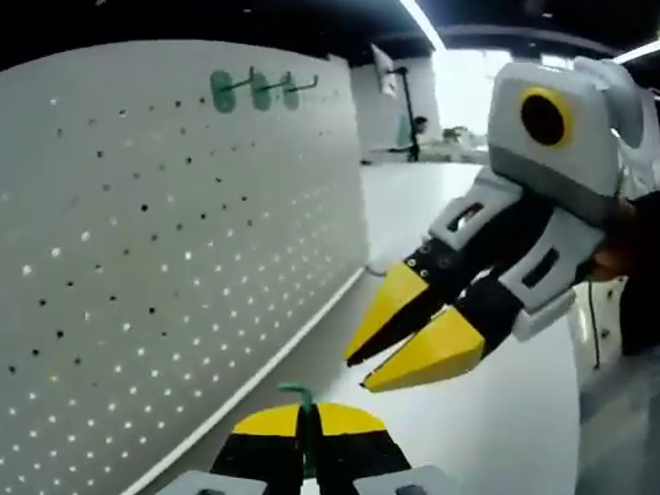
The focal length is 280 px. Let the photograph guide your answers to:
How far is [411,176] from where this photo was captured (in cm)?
137.5

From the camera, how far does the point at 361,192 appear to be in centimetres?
49.0

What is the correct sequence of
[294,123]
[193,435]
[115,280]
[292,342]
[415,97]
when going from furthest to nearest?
[415,97], [292,342], [294,123], [193,435], [115,280]

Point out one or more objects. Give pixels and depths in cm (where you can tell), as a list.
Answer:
- white pegboard mounting plate [112,250]: 15.9 cm
- white tabletop [498,451]: 17.3 cm
- thin green hook [306,397]

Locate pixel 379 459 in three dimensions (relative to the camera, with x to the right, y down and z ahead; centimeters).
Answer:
(1.5, 5.5, 5.8)

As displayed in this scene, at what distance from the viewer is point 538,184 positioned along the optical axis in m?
0.111

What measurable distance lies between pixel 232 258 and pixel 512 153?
0.245 metres

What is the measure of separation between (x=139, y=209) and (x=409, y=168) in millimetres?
1618

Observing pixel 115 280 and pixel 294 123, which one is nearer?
pixel 115 280

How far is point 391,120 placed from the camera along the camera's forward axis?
4.127m

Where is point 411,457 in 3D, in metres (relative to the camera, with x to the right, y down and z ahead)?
(0.078, 0.182, 0.193)

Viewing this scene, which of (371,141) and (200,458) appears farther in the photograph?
(371,141)

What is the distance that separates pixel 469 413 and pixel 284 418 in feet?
0.760

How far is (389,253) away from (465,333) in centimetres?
49.5

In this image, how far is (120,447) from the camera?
149mm

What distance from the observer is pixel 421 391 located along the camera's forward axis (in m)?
0.262

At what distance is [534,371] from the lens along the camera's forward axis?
24.4cm

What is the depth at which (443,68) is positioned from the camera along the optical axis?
12.876ft
